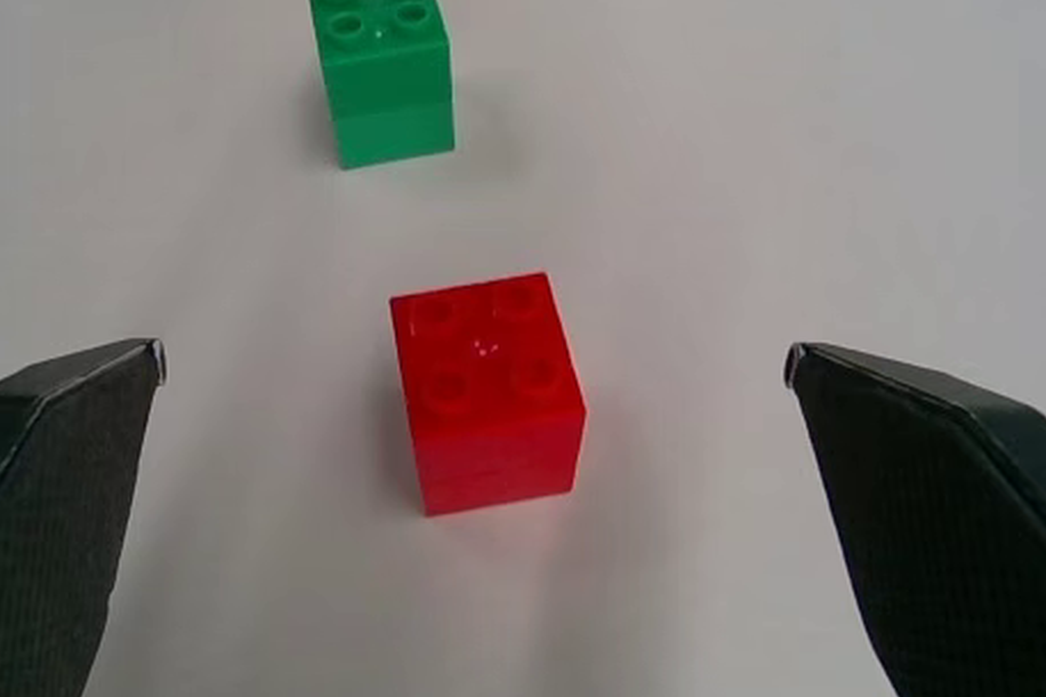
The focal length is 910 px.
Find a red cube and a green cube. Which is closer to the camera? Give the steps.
Red cube: at (492, 394), depth: about 14.7 cm
Green cube: at (380, 23), depth: about 20.6 cm
Comparison: 14.7 < 20.6
Closer to the camera: red cube
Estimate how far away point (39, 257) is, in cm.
21.8
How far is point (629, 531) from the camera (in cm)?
17.2
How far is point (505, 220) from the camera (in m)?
0.22
